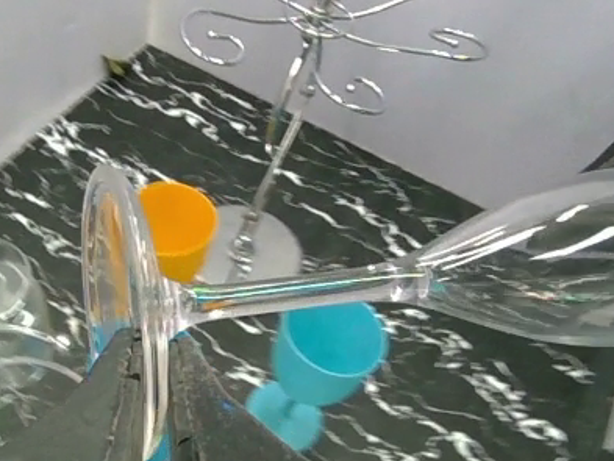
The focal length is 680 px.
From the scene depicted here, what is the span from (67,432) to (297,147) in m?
0.859

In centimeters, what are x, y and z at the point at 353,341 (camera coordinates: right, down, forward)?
(3.6, 9.2, 57.3)

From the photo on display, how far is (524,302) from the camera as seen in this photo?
0.625 feet

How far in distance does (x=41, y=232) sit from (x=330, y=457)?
0.395 meters

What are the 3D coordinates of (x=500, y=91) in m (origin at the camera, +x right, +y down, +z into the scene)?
(0.209, -0.155, 0.824)

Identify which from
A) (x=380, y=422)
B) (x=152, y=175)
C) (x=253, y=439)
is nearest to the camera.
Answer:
(x=253, y=439)

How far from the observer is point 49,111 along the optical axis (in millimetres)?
843

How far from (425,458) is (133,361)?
61.9 cm

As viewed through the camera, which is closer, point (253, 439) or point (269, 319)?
point (253, 439)

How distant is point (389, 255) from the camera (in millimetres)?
850

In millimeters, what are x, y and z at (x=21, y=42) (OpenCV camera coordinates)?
(-321, -214, 725)

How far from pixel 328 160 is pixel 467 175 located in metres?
0.174

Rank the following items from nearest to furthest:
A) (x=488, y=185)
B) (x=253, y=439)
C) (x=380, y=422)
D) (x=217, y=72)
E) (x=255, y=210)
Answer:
(x=253, y=439), (x=380, y=422), (x=255, y=210), (x=488, y=185), (x=217, y=72)

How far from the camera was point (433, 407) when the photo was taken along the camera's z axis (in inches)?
28.59

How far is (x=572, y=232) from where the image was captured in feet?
0.630

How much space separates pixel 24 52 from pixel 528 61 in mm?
555

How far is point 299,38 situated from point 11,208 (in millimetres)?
421

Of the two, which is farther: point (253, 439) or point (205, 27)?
point (205, 27)

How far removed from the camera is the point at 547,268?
0.621ft

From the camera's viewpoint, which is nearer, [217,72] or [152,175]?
[152,175]

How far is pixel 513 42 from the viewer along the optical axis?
2.570ft

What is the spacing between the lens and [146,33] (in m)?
0.991

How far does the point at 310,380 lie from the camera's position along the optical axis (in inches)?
21.09
